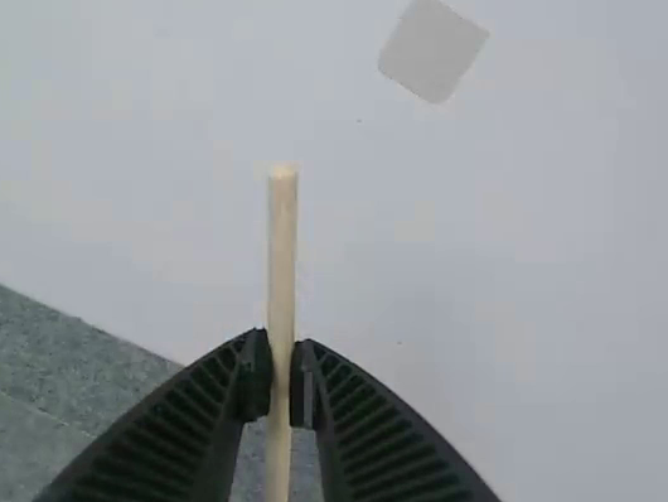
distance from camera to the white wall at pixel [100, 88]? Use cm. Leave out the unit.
45.6
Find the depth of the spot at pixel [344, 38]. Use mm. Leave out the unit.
403
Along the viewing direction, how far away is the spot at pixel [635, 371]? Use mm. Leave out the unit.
501
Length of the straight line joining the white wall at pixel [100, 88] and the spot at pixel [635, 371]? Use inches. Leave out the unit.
19.8
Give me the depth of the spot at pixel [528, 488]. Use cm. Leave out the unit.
59.0
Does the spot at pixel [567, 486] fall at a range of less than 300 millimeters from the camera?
No
